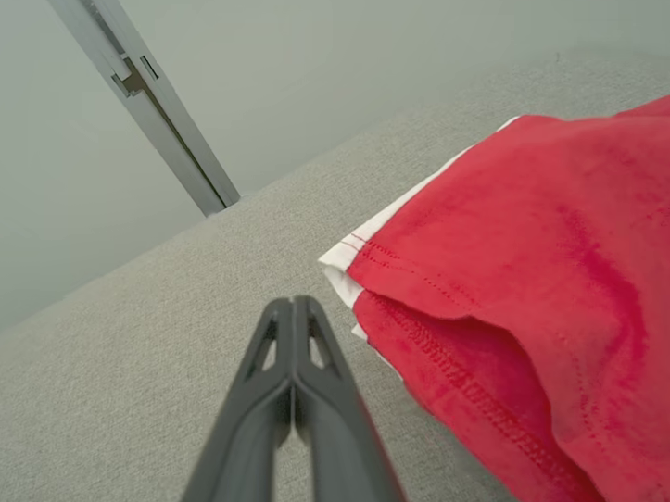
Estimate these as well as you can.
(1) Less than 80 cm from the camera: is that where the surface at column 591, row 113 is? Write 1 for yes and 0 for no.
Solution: 1
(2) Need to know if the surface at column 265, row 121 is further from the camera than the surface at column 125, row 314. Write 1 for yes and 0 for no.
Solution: 1
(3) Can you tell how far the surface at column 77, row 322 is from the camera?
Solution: Roughly 41.3 cm.
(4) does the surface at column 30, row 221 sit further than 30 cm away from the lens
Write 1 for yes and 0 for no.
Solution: 1
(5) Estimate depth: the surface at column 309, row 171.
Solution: Roughly 46.1 cm.
